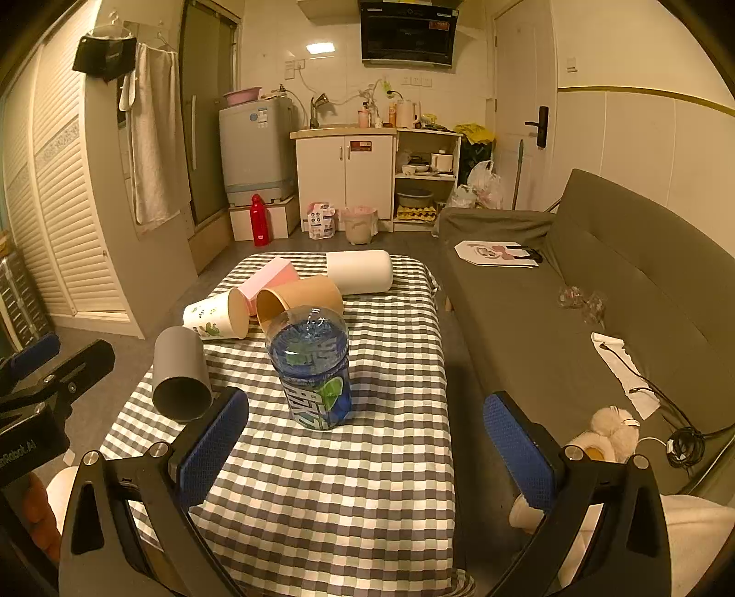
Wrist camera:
Query: What's the z-distance of point (438, 499) from the camera?
Result: 0.20 m
Query: closer to camera: point (165, 138) or point (292, 203)?
Result: Point (165, 138)
Query: Estimate the distance from the camera to point (525, 126).
Result: 1.31 m
Query: In this picture, how far from the camera is point (226, 221)?
Result: 1.93 m
Query: how far is it point (244, 183) to point (226, 221)
Result: 0.33 m
Query: how far point (165, 138) from point (207, 461)
Result: 1.65 m
Query: Can you tell me which is farther away, point (244, 183) or point (207, 461)?
Result: Point (244, 183)
